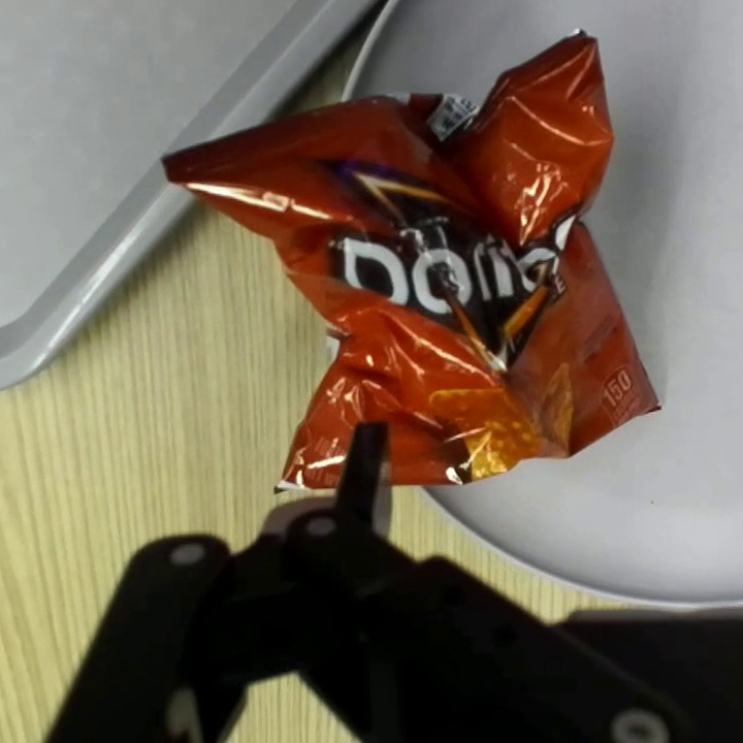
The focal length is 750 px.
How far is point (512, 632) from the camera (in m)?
0.08
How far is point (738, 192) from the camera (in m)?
0.25
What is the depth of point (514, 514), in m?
0.29
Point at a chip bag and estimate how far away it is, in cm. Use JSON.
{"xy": [415, 194], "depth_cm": 17.9}
